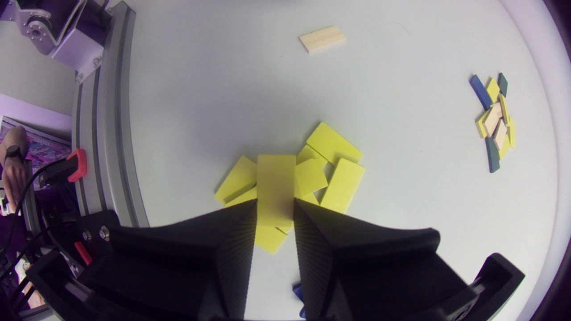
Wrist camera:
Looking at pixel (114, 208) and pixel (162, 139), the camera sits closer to pixel (114, 208).
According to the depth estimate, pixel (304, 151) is 15.2 cm from the camera.
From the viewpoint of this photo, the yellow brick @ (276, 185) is 13.1 cm away.
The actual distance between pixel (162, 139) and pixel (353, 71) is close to 18.4 cm.
